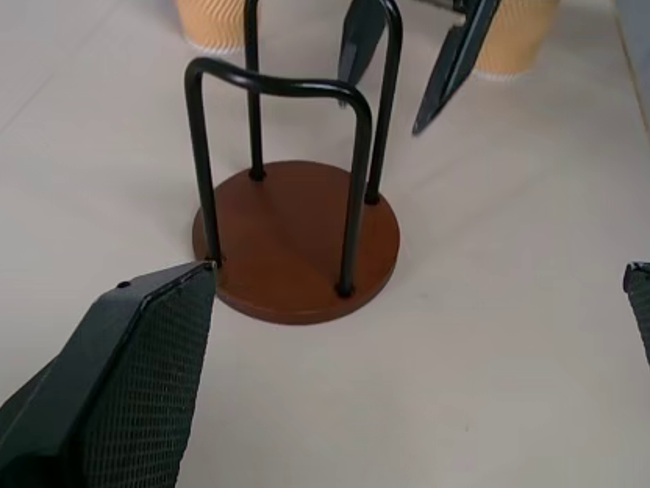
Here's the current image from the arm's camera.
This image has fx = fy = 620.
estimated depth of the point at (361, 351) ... 279 mm
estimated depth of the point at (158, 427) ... 80 mm
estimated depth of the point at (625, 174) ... 359 mm
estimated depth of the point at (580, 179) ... 353 mm
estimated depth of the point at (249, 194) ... 318 mm
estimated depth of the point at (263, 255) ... 290 mm
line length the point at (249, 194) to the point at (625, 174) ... 224 mm
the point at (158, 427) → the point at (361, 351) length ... 204 mm
